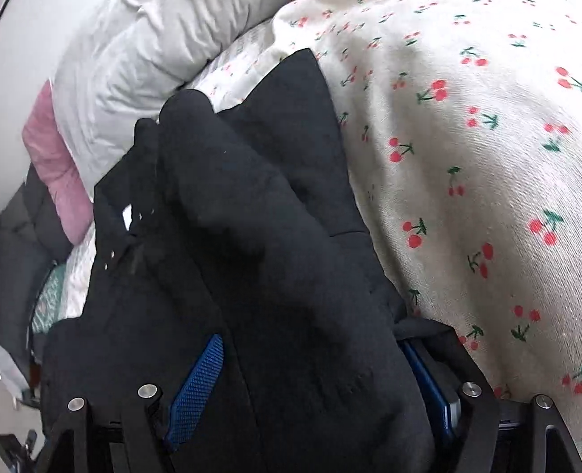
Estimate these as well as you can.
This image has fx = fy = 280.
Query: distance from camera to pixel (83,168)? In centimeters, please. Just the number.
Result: 57
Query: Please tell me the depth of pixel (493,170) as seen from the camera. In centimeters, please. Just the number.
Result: 7
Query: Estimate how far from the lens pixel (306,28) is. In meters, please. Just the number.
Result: 0.21
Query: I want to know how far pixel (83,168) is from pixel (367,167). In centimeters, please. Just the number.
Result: 77
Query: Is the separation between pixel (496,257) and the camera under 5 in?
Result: Yes
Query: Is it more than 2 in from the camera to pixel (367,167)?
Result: Yes
